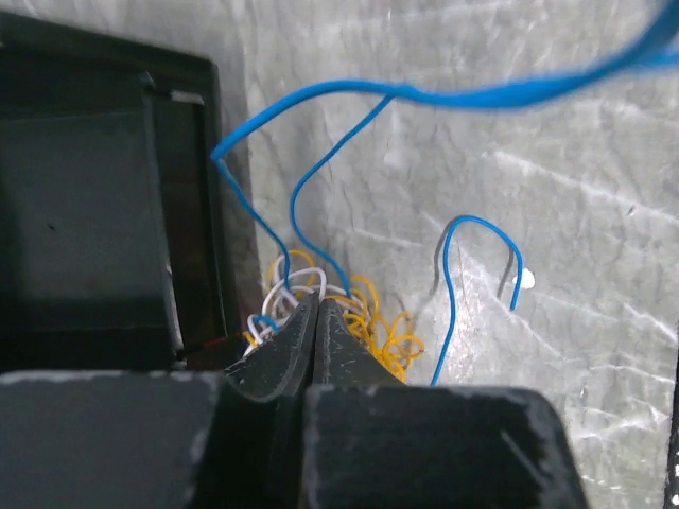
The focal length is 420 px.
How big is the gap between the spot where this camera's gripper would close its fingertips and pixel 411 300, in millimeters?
58

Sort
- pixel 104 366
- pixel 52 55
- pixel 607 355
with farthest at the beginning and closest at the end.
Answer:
1. pixel 607 355
2. pixel 104 366
3. pixel 52 55

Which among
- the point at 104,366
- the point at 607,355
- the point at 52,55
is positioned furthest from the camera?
the point at 607,355

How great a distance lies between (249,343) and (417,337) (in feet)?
0.252

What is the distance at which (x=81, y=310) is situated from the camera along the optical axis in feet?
0.639

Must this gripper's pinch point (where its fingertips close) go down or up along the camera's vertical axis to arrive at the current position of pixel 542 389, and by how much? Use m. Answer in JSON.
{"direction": "down", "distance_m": 0.046}

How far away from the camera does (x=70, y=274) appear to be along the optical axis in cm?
19.2

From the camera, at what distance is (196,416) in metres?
0.033

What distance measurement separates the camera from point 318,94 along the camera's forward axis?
177 millimetres

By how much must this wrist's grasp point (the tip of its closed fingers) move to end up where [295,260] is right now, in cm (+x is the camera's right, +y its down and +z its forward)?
(-1.4, -1.6, 4.1)

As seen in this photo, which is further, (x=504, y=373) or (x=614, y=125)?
(x=504, y=373)

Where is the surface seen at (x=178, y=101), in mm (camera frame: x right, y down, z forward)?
(-55, -54, 143)

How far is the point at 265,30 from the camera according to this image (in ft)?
0.568

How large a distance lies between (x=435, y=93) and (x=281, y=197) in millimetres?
80

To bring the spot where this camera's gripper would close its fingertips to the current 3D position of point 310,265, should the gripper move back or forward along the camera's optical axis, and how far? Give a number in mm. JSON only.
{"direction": "forward", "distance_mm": 41}

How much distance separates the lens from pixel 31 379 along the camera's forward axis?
34mm

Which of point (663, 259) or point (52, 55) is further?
point (663, 259)

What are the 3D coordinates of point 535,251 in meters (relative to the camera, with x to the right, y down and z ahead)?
(0.089, -0.002, 0.186)

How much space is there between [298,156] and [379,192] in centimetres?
3.9

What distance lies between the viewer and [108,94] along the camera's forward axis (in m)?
0.152

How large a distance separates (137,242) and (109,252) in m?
0.014

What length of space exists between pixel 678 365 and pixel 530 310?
0.076 meters

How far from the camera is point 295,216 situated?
0.187m

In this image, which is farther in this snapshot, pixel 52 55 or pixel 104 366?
pixel 104 366

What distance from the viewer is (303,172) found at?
18.3 cm

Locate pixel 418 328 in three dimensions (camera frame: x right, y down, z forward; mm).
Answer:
(38, 33, 194)

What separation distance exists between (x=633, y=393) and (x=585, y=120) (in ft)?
0.429
